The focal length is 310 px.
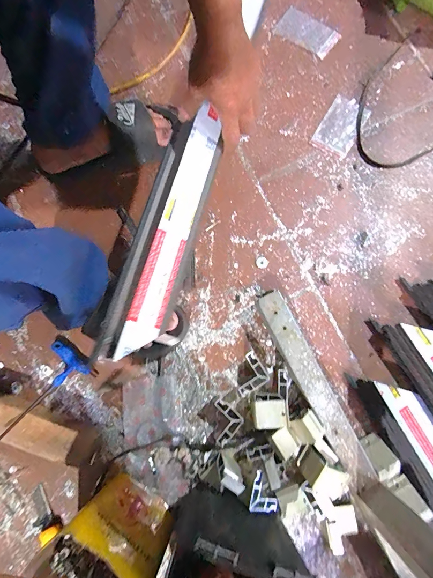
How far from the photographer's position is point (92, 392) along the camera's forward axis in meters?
0.499

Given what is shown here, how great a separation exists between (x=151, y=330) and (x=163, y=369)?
5.92 inches

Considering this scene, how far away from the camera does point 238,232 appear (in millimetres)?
542

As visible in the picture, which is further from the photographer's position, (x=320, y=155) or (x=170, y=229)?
(x=320, y=155)

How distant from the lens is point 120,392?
49.6cm

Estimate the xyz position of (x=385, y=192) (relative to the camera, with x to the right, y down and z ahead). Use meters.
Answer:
(0.303, -0.172, 0.556)

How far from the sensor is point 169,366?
50.2cm

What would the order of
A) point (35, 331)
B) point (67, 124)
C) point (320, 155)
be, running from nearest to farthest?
1. point (67, 124)
2. point (35, 331)
3. point (320, 155)

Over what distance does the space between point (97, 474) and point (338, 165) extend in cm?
66.0

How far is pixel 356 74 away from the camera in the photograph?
1.954ft

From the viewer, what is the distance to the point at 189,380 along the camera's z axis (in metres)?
0.499

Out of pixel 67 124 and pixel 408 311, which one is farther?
pixel 408 311

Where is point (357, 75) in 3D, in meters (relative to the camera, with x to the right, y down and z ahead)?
(0.269, -0.409, 0.594)

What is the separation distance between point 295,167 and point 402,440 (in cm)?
47.6

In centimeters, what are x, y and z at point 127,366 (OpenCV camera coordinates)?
(-14.4, 12.5, 50.0)

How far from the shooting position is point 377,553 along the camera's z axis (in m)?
0.459

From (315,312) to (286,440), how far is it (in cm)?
20.4

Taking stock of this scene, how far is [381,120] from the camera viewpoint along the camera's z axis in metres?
0.579

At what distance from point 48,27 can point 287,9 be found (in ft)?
1.601

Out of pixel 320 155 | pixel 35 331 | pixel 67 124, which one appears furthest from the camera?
pixel 320 155

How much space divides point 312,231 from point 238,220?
0.131m

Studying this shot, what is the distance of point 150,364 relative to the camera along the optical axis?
50.3cm
